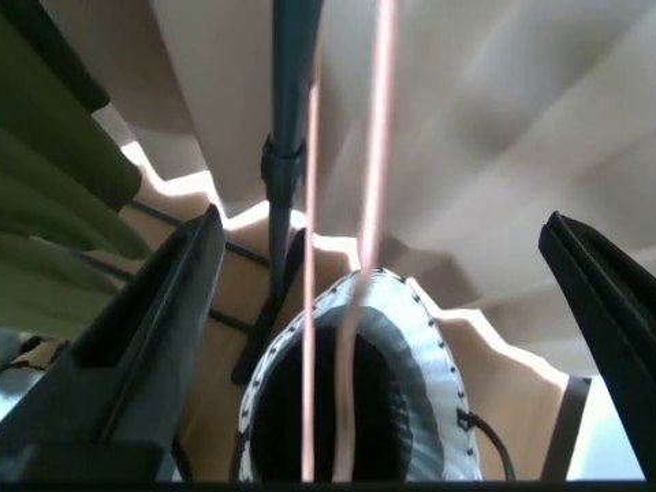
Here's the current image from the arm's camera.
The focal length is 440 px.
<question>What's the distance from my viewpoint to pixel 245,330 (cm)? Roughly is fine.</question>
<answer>approximately 105 centimeters</answer>
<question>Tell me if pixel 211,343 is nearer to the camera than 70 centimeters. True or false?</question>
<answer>false</answer>
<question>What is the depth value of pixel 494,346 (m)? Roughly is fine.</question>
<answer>approximately 1.18 meters</answer>
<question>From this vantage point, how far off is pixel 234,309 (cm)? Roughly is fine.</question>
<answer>approximately 106 centimeters</answer>
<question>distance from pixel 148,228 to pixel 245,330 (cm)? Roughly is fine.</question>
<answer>approximately 33 centimeters</answer>
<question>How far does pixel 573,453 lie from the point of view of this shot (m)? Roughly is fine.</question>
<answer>approximately 1.10 meters</answer>
